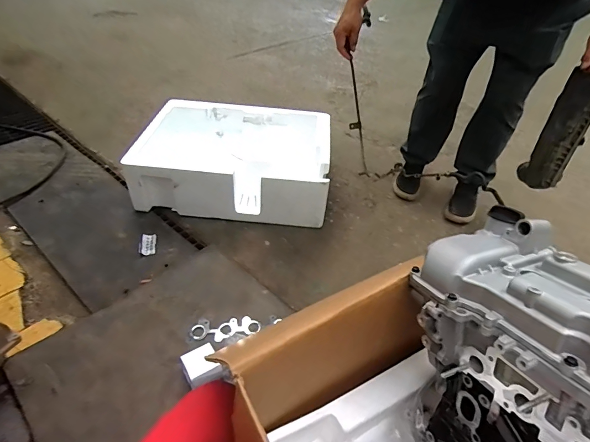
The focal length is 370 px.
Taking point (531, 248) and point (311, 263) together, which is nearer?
point (531, 248)

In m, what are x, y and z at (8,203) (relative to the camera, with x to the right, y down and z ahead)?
(-1.060, -0.064, 1.364)

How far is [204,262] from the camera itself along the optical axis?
1.20 metres

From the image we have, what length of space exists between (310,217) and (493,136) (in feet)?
2.46

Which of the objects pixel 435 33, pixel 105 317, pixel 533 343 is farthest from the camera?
pixel 435 33

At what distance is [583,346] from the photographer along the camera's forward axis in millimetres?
402

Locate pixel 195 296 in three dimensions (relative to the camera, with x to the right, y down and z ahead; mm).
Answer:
(-300, 229, 1109)

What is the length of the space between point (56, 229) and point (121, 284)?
39.7cm

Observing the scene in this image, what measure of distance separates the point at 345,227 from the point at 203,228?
52.7cm

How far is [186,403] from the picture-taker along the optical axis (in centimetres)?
62.7

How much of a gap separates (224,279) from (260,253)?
0.603 feet

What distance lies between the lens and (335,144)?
6.065ft

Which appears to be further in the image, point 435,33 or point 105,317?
point 435,33

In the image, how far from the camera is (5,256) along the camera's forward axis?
1226 mm

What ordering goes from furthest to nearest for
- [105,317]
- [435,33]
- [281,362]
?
1. [435,33]
2. [105,317]
3. [281,362]

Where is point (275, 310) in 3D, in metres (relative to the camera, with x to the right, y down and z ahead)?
(-0.057, 0.265, 1.090)

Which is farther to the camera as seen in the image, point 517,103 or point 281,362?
point 517,103

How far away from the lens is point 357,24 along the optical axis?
1082 mm

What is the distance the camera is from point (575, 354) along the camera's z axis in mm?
407

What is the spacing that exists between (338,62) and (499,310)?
2.56 meters

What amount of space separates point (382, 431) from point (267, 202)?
0.80 metres

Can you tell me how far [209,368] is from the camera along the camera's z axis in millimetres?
880

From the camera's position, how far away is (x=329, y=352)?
1.955 ft
